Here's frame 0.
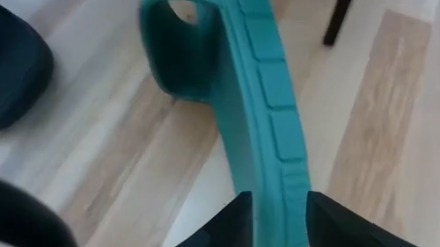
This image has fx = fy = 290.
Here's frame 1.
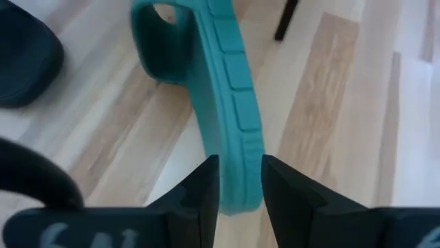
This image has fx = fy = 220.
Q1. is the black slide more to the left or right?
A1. Left.

